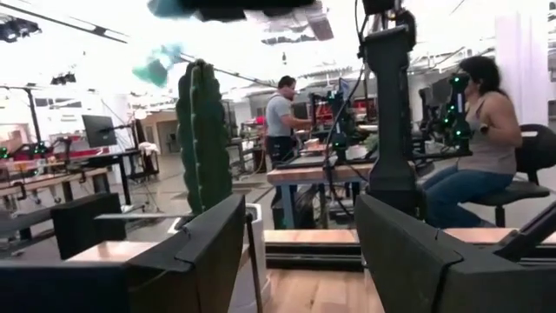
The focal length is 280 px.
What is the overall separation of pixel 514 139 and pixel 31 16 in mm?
4159

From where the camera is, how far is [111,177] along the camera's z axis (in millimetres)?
4275

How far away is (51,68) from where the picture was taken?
12.387 feet

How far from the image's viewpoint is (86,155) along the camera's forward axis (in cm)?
362.6

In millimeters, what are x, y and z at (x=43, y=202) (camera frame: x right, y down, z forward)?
(-2709, 497, 3195)

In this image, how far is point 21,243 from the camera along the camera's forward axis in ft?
9.178

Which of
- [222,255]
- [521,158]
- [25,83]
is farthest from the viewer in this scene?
[25,83]

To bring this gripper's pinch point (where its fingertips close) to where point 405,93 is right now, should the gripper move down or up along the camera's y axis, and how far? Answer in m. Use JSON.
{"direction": "up", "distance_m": 0.133}

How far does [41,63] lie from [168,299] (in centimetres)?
496.4

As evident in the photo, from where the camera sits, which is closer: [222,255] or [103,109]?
[222,255]

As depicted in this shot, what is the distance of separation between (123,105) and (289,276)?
5001mm

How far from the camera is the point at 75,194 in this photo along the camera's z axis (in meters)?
3.476

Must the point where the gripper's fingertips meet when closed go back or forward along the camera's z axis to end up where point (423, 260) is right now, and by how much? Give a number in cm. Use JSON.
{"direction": "back", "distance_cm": 4.3}

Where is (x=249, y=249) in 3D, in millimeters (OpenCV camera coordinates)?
(-31, 93, 286)

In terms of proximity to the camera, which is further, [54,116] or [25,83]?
[54,116]

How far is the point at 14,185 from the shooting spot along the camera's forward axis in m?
2.649

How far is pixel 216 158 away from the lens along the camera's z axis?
36.8cm

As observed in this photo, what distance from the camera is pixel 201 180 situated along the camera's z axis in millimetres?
368

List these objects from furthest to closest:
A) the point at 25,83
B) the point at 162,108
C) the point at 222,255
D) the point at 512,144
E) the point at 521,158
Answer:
the point at 162,108, the point at 25,83, the point at 521,158, the point at 512,144, the point at 222,255

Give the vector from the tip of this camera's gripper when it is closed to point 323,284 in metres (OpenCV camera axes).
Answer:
(0.060, 0.183, 0.342)

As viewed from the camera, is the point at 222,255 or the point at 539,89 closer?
the point at 222,255

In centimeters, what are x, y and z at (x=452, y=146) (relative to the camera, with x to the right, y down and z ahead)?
(94.9, -6.8, 153.7)

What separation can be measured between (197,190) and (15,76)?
14.991 ft

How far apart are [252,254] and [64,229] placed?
321.9cm

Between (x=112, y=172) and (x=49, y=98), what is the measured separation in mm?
1274

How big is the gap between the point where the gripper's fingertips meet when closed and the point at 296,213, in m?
1.704

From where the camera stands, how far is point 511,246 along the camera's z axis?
16.00 inches
